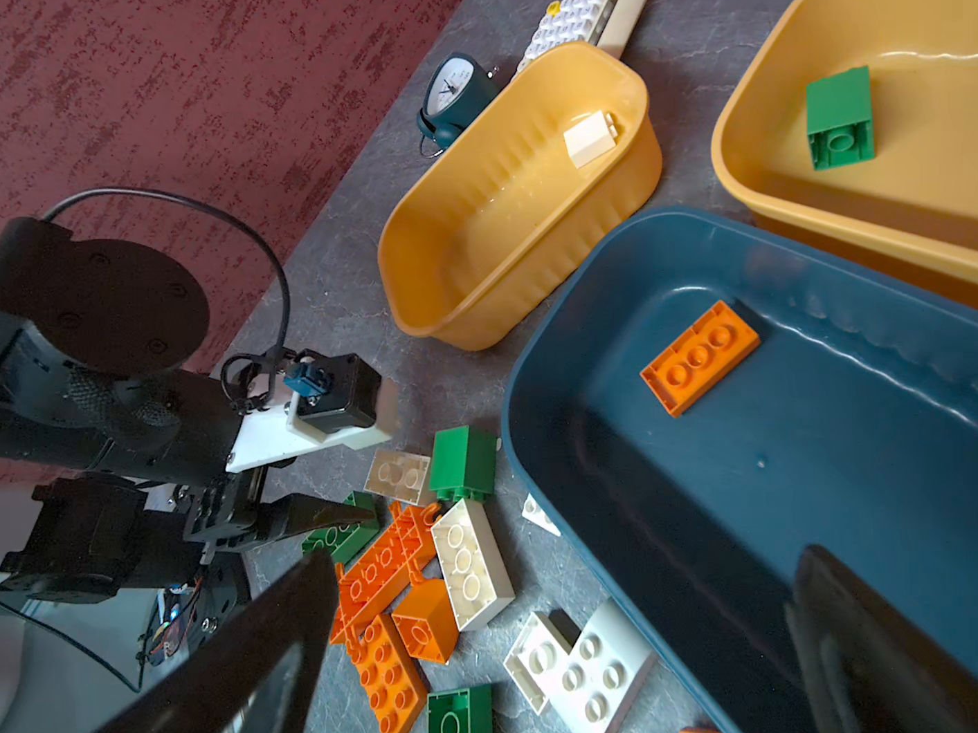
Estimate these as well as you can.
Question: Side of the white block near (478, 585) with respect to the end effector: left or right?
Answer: It's left for the white block near (478, 585).

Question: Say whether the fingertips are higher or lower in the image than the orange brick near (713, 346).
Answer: The fingertips are lower in the image.

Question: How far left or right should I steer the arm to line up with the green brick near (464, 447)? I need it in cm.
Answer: Something like 6.4 centimeters to the left.

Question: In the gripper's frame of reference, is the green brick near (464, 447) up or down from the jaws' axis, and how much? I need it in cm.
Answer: For the arm to point straight at the green brick near (464, 447), its up/down shift in the gripper's frame is 12.8 centimeters down.

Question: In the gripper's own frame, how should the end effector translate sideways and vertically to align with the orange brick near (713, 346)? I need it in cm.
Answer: It's 9.0 centimeters to the right and 4.7 centimeters down in the gripper's frame.

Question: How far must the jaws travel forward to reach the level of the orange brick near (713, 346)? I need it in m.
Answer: Estimated 0.173 meters.

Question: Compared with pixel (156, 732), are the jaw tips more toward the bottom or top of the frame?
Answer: The jaw tips are closer to the top edge than pixel (156, 732).

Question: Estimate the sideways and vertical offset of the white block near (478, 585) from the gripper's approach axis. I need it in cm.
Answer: Aligning the claw with the white block near (478, 585) in the gripper's frame takes 4.8 centimeters to the left and 17.2 centimeters down.

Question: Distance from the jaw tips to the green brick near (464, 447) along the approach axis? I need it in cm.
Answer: 18.4 centimeters ahead.

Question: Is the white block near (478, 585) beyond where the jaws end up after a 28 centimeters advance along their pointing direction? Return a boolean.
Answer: False

